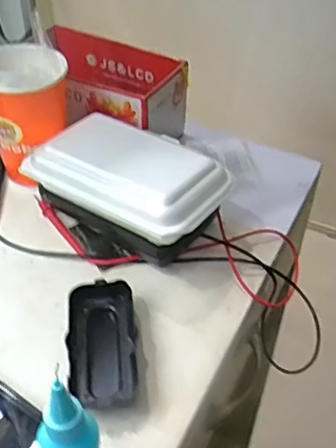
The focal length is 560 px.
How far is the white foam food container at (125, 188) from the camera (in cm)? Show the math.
Edges: (55, 136), (209, 215)
Physical size ~ 15.5 cm
Apparent size = sqrt((209 - 55)**2 + (215 - 136)**2) = 173 px
Distance = focal length * physical size / apparent size = 560 * 15.5 / 173 = 50.2 cm
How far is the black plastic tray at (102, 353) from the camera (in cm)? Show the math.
Edges: (102, 280), (101, 409)
Physical size ~ 10.2 cm
Apparent size = sqrt((102 - 101)**2 + (409 - 280)**2) = 129 px
Distance = focal length * physical size / apparent size = 560 * 10.2 / 129 = 44.3 cm
